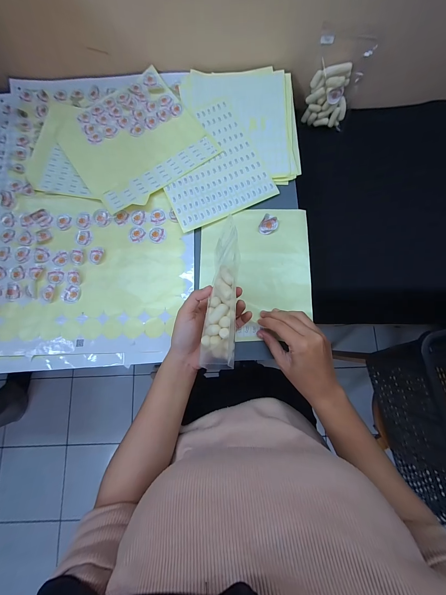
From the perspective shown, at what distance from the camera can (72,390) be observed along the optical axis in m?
1.208

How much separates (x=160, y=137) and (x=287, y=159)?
215 mm

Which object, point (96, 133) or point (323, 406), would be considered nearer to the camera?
point (323, 406)

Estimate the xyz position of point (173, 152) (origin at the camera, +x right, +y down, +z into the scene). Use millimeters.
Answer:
(-82, -241, 399)

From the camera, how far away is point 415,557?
165 millimetres

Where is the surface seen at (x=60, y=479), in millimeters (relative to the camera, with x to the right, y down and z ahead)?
(-759, 852, 1125)

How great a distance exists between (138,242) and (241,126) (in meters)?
0.264

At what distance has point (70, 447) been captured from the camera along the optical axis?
1.165 metres

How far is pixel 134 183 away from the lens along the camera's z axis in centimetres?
38.2

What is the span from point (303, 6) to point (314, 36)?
4.5cm

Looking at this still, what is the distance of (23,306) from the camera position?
13.88 inches

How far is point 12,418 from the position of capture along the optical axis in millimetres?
1146

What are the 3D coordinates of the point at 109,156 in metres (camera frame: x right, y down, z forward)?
(-0.187, -0.232, 0.396)

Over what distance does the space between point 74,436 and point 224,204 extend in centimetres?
136.3

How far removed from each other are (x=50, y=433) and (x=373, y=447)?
142.7 cm

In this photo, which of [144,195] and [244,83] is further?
[244,83]

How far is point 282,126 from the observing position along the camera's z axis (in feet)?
1.314

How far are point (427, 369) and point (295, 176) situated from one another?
428 mm

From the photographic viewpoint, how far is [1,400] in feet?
3.511

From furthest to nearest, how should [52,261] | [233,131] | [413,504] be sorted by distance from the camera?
[233,131] > [52,261] > [413,504]

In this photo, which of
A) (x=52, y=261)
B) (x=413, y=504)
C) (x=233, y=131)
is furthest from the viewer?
(x=233, y=131)

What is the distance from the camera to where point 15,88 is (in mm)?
434

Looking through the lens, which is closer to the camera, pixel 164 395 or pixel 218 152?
pixel 164 395
